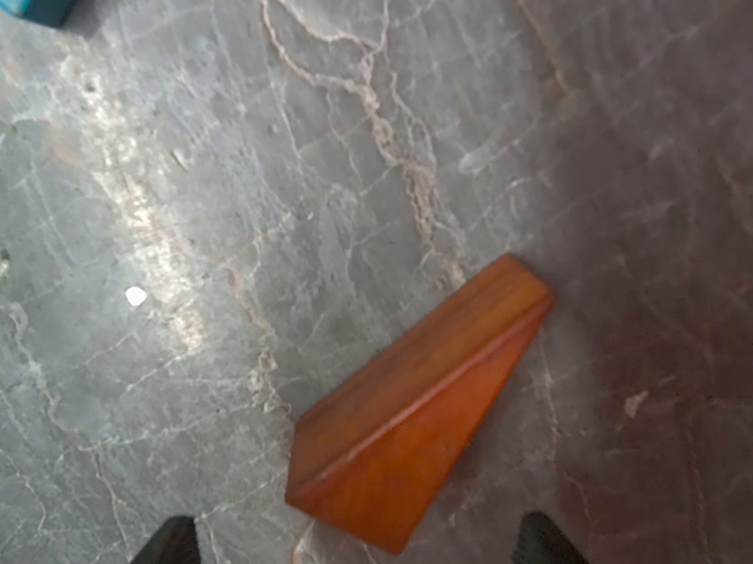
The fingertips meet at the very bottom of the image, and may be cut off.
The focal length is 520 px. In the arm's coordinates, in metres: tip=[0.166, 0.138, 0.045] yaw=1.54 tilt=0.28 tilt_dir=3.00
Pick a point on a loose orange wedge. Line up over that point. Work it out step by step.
Loose orange wedge: at (418, 413)
Going straight down, the gripper lands at: (351, 522)
Gap right in the picture ≈ 0.012 m
Gap up in the picture ≈ 0.021 m
Picture right, in the arm's axes = (cos(yaw), sin(yaw)) = (cos(1.54), sin(1.54)) = (0.031, 1.000)
Picture up, in the arm's axes = (-sin(yaw), cos(yaw)) = (-1.000, 0.031)
Move = gap right × picture right + gap up × picture up = 0.012 × (0.031, 1.000) + 0.021 × (-1.000, 0.031) = (-0.021, 0.013) m
New position = tip + move = (0.166, 0.138) + (-0.021, 0.013) = (0.145, 0.151) m
Length of the move = √((-0.021)² + 0.013²) = 0.025 m
Lined up before the move (within 0.02 m)? 0.025 ≥ 0.02, so no
